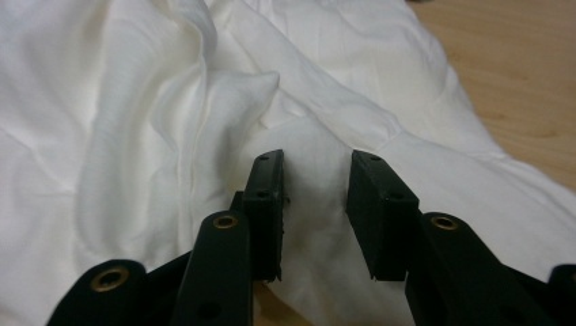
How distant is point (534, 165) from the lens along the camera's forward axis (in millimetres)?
192

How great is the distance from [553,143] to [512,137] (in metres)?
0.03

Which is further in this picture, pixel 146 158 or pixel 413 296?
pixel 146 158

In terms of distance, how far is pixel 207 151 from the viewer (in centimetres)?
13.1

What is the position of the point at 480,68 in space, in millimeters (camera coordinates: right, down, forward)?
(165, -81, 251)

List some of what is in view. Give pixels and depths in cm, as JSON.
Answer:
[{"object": "shorts", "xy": [137, 102], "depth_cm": 17.2}]

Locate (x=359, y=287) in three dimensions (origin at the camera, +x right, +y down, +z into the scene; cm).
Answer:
(2.8, 4.8, 11.4)

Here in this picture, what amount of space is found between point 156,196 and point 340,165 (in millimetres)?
85

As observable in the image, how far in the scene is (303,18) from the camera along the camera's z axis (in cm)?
23.0

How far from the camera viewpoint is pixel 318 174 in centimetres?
12.9

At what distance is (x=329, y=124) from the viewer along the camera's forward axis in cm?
17.7

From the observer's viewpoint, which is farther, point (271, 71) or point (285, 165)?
point (271, 71)

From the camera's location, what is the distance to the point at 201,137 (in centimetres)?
13.9

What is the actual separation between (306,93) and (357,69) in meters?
0.04

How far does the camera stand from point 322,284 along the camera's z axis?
0.12 meters

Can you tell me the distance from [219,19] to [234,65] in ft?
0.15

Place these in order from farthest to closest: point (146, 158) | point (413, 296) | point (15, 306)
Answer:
point (146, 158), point (15, 306), point (413, 296)

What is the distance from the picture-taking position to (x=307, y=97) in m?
0.19
